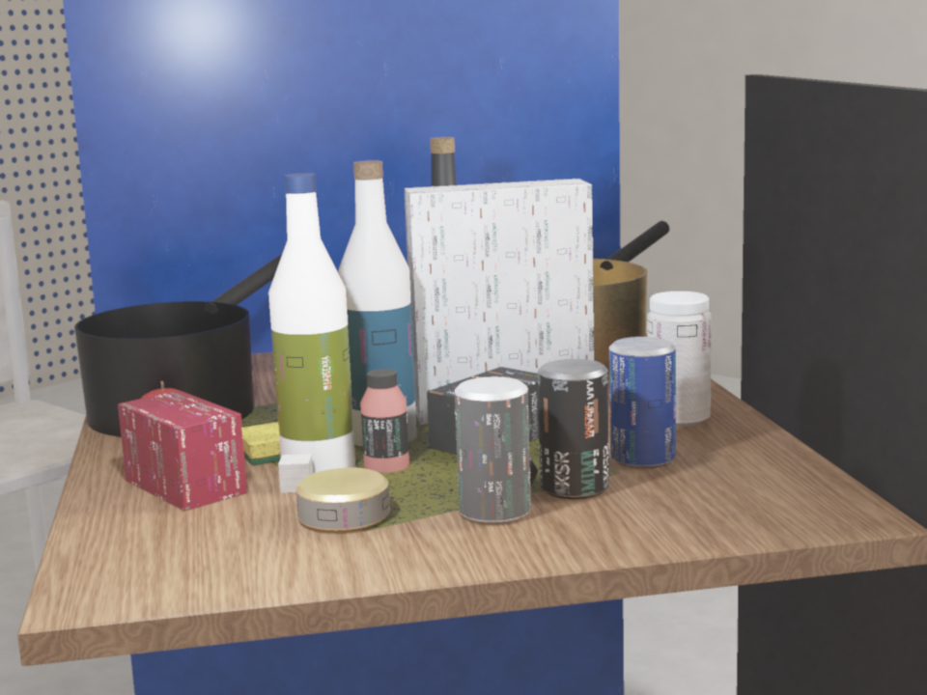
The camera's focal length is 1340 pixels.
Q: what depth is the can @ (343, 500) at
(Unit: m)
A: 1.20
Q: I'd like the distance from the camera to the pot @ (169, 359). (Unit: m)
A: 1.48
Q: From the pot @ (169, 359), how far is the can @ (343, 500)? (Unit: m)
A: 0.38
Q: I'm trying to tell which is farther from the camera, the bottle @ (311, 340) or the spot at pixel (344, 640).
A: spot at pixel (344, 640)
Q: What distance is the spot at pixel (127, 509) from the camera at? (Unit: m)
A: 1.29
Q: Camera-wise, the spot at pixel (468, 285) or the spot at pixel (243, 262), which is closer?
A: spot at pixel (468, 285)
